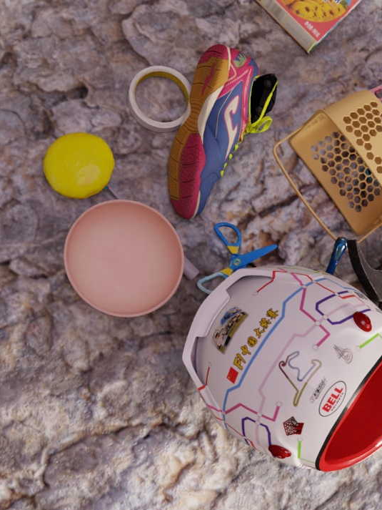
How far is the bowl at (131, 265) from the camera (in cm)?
85.5
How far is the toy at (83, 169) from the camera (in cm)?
87.4
